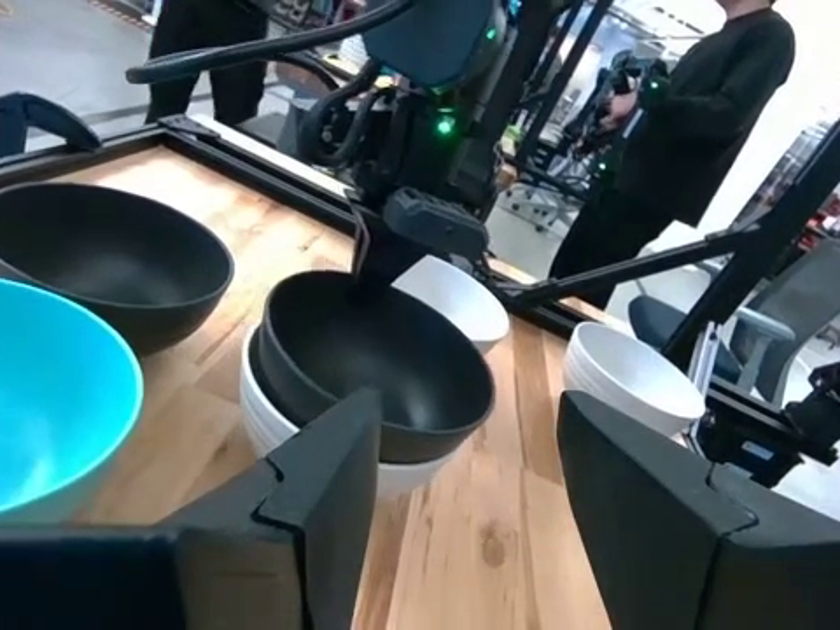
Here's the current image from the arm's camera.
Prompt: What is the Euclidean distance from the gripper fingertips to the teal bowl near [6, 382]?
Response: 30.3cm.

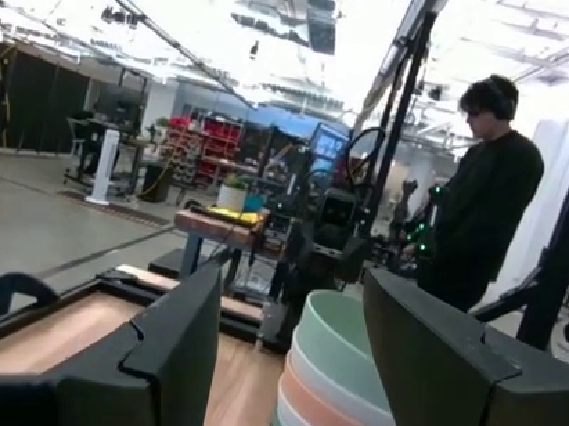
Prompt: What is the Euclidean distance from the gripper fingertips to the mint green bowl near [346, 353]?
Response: 17.6cm.

